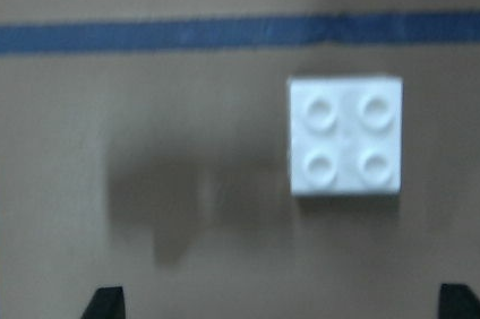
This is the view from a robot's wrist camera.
Pointing the fingers straight at the block at (345, 119) calls for a shift of 1 inch to the right and 2 inches up.
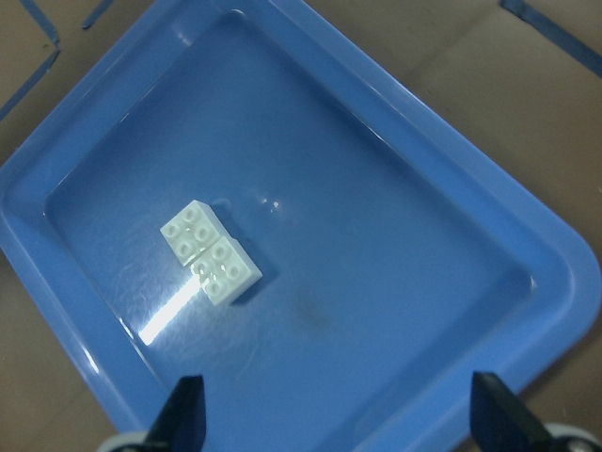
Pointing the fingers straight at the block at (227, 270) calls for a shift of 2 inches to the left and 1 inch up.
